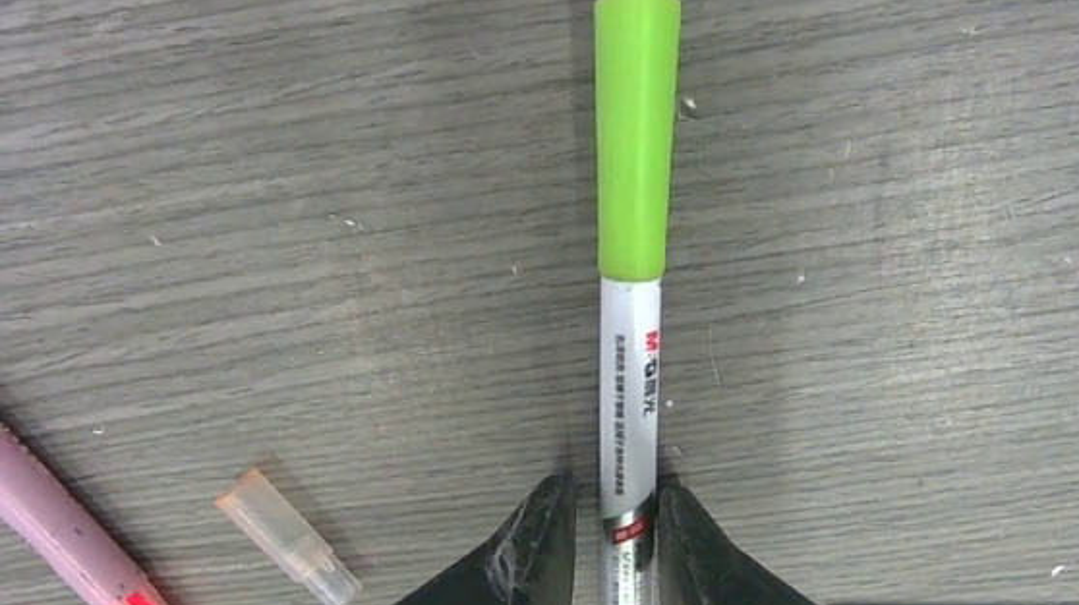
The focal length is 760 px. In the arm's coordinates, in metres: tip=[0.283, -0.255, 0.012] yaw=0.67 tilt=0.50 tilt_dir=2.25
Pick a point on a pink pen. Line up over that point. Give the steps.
Pink pen: pixel (35, 505)
Going straight down, the gripper lands at: (608, 489)
Offset right in the image ≈ -0.110 m
Offset up in the image ≈ -0.002 m
Image right, in the arm's axes = (cos(yaw), sin(yaw)) = (cos(0.67), sin(0.67)) = (0.784, 0.621)
Image up, in the arm's axes = (-sin(yaw), cos(yaw)) = (-0.621, 0.784)
Move = offset right × image right + offset up × image up = -0.110 × (0.784, 0.621) + (-0.002) × (-0.621, 0.784) = (-0.085, -0.070) m
Target = tip + move = (0.283, -0.255) + (-0.085, -0.070) = (0.198, -0.325) m
Distance to move = √((-0.085)² + (-0.070)²) = 0.110 m
Lined up already (within 0.02 m)? 0.110 ≥ 0.02, so no
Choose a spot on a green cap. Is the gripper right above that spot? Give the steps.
Green cap: pixel (633, 18)
Going straight down, the gripper lands at: (608, 489)
Offset right in the image ≈ 0.003 m
Offset up in the image ≈ 0.082 m
Image right, in the arm's axes = (cos(yaw), sin(yaw)) = (cos(0.67), sin(0.67)) = (0.784, 0.621)
Image up, in the arm's axes = (-sin(yaw), cos(yaw)) = (-0.621, 0.784)
Move = offset right × image right + offset up × image up = 0.003 × (0.784, 0.621) + 0.082 × (-0.621, 0.784) = (-0.049, 0.066) m
Target = tip + move = (0.283, -0.255) + (-0.049, 0.066) = (0.234, -0.189) m
Distance to move = √((-0.049)² + 0.066²) = 0.082 m
Lined up (within 0.02 m)? 0.082 ≥ 0.02, so no
